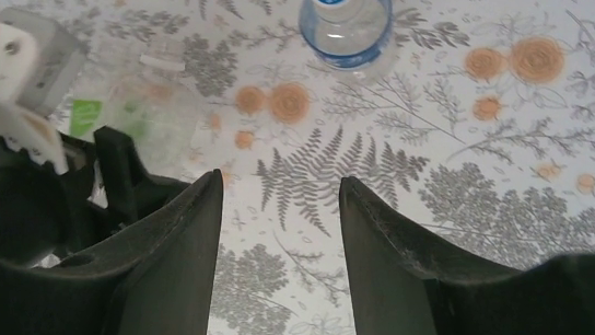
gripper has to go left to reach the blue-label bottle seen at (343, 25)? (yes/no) no
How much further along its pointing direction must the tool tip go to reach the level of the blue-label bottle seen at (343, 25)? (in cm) 13.8 cm
